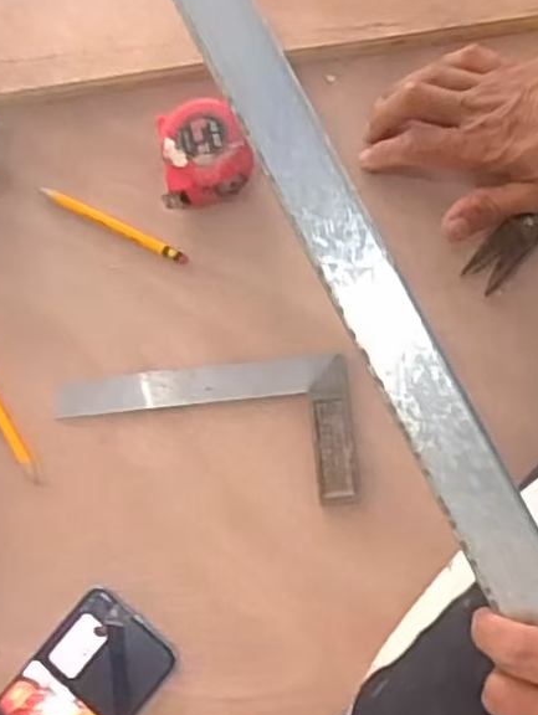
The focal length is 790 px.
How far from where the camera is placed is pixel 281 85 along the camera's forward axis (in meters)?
0.411

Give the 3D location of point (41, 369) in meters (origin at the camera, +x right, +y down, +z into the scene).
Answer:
(-0.157, 0.008, 0.548)

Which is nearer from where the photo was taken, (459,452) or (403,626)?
(459,452)

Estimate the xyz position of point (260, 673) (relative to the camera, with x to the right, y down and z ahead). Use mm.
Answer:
(-6, 201, 496)

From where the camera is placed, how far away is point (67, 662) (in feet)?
1.622

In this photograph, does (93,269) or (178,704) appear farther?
(93,269)

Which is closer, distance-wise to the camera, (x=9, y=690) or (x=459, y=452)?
(x=459, y=452)

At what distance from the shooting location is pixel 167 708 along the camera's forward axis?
1.621 feet

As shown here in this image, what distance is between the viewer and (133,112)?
0.592 metres

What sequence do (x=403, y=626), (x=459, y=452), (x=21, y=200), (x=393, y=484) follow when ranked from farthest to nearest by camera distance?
(x=21, y=200) → (x=393, y=484) → (x=403, y=626) → (x=459, y=452)

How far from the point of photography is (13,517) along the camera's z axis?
527mm

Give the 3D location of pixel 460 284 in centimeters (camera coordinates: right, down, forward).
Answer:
(13.0, -4.9, 54.5)

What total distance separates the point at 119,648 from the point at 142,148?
1.142ft

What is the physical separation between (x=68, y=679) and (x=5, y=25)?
462mm

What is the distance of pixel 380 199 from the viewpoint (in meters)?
0.563

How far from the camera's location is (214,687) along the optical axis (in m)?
0.497

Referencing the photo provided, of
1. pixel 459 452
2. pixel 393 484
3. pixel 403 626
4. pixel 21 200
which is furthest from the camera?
pixel 21 200

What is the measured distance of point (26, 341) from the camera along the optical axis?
0.556m

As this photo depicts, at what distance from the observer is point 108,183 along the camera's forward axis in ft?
1.902

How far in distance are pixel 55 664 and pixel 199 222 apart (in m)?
0.310

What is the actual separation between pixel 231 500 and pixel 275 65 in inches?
10.68

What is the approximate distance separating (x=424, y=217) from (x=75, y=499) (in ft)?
1.009

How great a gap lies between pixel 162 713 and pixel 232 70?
0.386 metres
